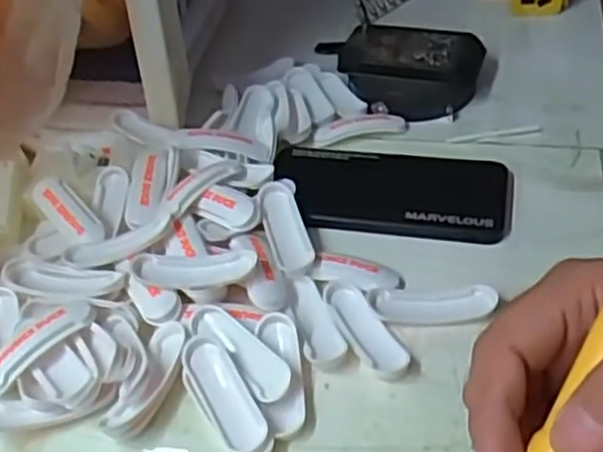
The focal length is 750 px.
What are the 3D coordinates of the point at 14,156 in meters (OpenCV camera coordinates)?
(-0.211, -0.051, 0.545)

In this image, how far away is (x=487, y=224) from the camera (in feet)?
1.50

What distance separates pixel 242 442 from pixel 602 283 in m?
0.19

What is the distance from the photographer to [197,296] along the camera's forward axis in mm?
422

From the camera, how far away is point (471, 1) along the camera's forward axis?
0.71 meters

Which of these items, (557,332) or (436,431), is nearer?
(557,332)

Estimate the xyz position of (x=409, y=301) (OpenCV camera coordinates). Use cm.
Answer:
(6.1, 4.3, 42.8)

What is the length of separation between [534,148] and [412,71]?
4.29 inches

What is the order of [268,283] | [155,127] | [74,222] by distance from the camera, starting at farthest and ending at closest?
[155,127] → [74,222] → [268,283]

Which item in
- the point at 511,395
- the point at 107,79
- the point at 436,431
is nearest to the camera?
the point at 511,395

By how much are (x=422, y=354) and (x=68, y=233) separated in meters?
0.23

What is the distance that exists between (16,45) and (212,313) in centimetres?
26.3

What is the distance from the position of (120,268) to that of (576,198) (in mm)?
294

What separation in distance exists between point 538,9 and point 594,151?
0.20 meters

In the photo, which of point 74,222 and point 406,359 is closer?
point 406,359

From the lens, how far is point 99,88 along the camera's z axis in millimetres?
597

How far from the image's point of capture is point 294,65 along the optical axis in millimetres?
622

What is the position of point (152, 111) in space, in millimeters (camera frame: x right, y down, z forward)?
(-107, -83, 539)

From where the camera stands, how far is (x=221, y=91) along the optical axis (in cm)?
62.2

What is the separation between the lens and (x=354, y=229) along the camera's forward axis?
1.581 feet

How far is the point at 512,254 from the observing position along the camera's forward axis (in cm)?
46.1

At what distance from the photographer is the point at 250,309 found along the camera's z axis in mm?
423

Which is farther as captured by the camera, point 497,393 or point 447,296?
point 447,296
